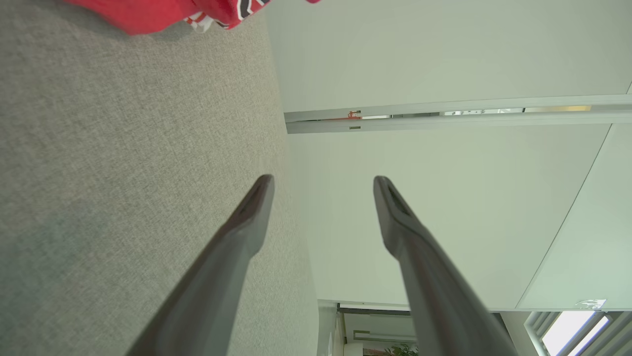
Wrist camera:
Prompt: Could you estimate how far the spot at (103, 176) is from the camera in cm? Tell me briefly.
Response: Close to 11.7 cm.

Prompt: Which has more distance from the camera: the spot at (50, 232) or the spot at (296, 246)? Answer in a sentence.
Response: The spot at (296, 246) is the more distant one.

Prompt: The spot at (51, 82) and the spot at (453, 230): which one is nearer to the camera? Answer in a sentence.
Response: The spot at (51, 82) is closer to the camera.

